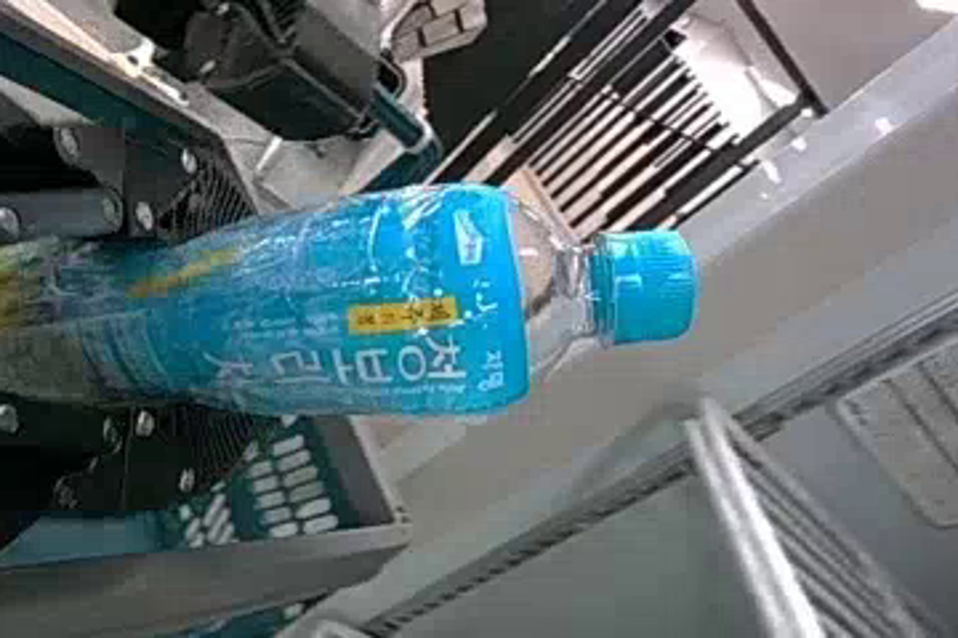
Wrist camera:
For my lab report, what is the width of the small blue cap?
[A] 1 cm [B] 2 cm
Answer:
[B] 2 cm
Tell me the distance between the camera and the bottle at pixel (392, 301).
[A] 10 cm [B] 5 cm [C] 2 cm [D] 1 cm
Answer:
[A] 10 cm
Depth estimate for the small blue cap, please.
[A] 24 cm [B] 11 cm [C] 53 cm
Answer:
[B] 11 cm
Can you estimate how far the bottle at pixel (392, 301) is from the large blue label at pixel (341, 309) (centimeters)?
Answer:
1 cm
